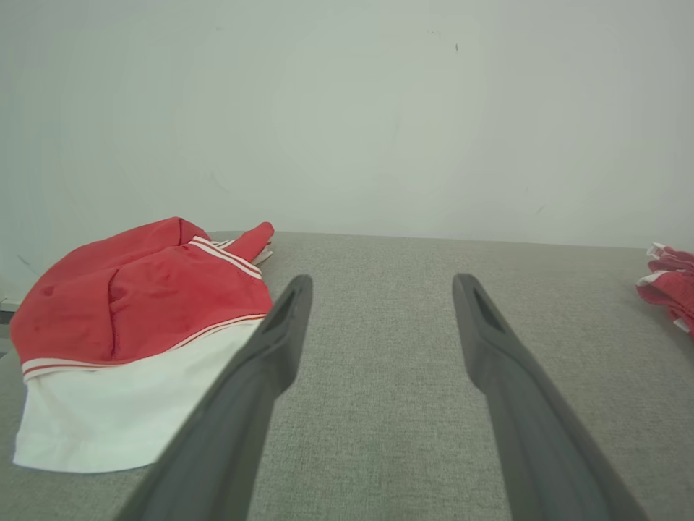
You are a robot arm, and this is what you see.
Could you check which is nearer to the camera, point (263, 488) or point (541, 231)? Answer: point (263, 488)
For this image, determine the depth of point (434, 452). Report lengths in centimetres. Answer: 19.4
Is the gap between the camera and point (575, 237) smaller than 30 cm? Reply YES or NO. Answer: NO
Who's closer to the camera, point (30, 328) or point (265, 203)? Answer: point (30, 328)
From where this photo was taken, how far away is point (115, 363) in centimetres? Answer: 24.2
